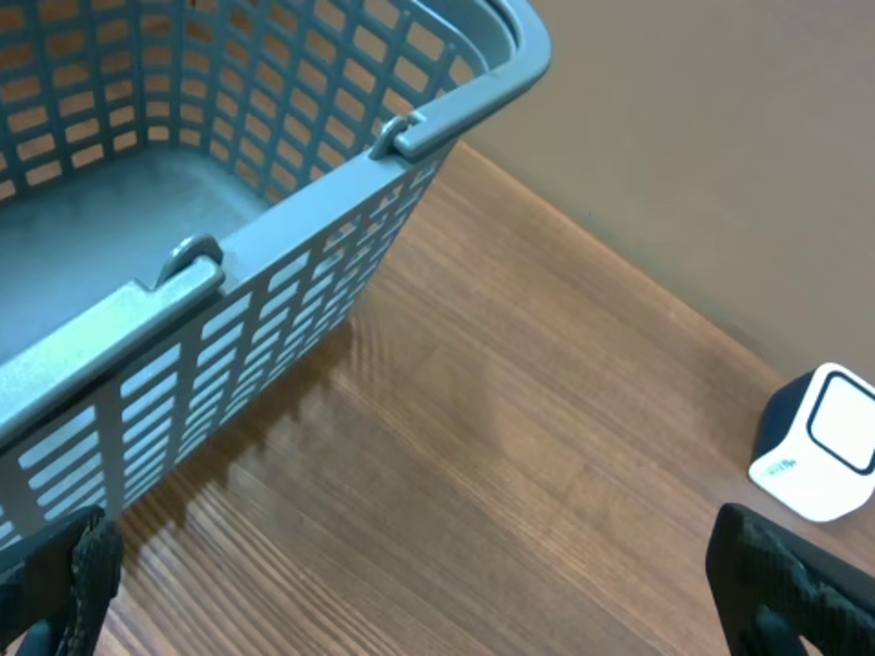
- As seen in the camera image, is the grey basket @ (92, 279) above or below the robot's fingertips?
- above
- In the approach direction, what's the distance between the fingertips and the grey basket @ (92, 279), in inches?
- 12.8 inches
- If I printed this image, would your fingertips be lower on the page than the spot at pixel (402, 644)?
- no
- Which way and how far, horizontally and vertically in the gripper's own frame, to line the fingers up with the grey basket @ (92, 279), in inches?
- left by 9.1 inches / down by 3.2 inches
